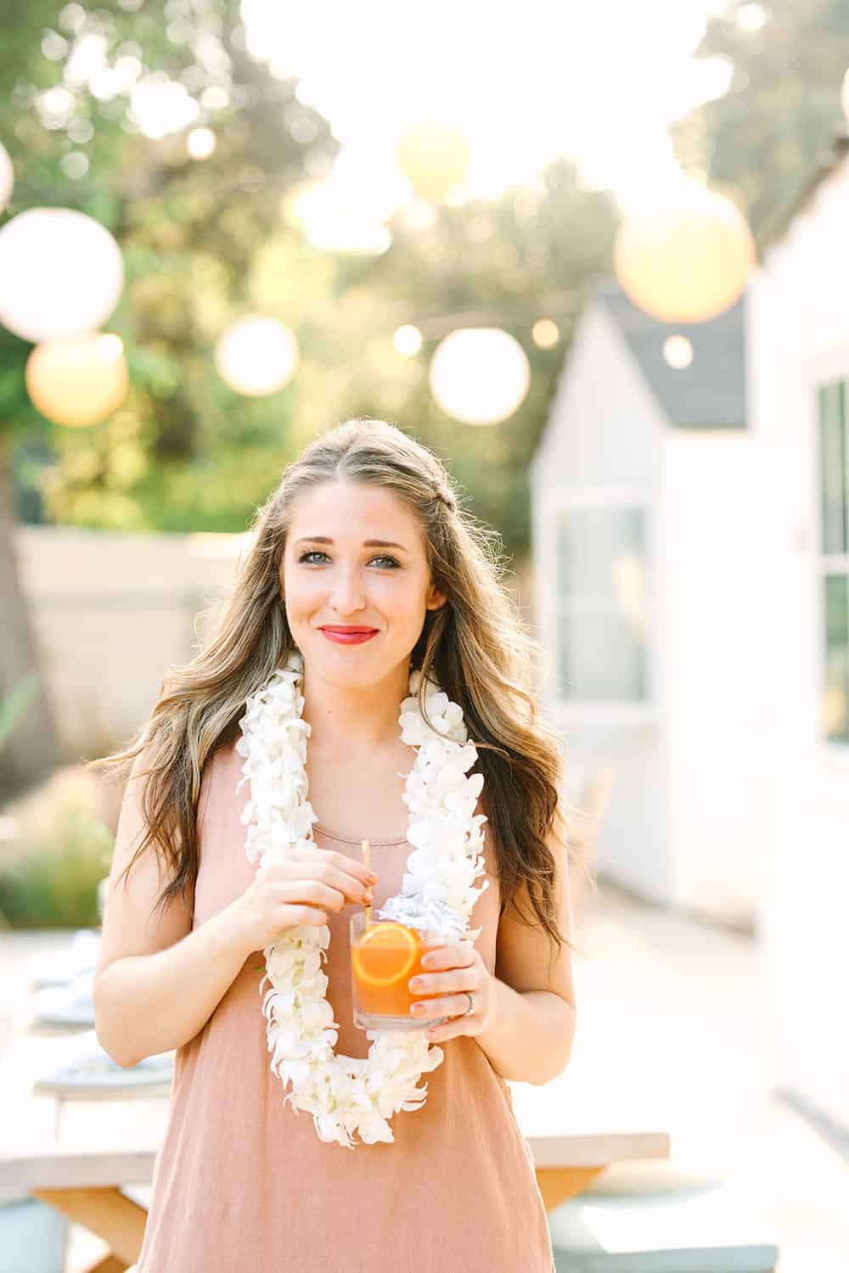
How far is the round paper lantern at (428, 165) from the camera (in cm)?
544.1
